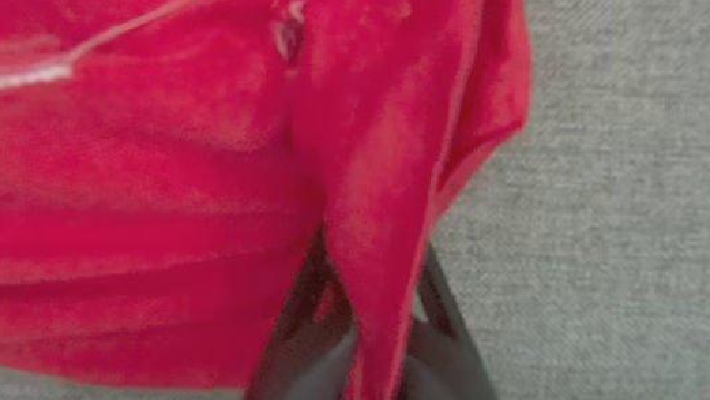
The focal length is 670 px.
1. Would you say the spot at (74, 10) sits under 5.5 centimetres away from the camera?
No
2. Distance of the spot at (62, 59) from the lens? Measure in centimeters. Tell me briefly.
8.9 centimetres or so.
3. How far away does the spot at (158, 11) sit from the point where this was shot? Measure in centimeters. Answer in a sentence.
The depth is 8.9 centimetres.
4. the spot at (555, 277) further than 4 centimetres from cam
Yes
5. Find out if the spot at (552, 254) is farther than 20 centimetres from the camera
No
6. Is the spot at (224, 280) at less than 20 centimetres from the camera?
Yes
